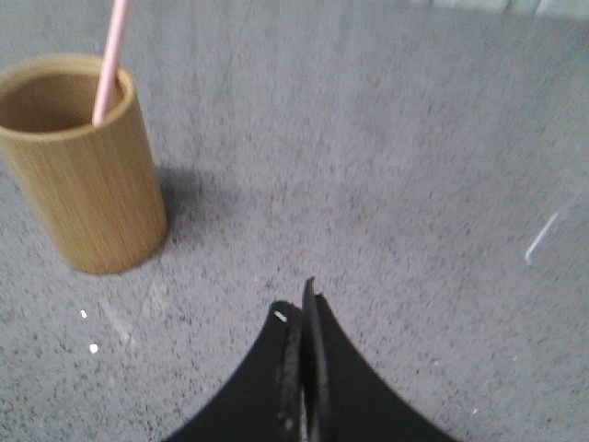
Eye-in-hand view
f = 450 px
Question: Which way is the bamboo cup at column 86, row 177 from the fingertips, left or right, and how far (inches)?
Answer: left: 4.7

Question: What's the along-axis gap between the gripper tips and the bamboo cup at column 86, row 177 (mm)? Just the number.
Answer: 146

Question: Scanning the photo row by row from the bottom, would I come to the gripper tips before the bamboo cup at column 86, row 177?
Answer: yes

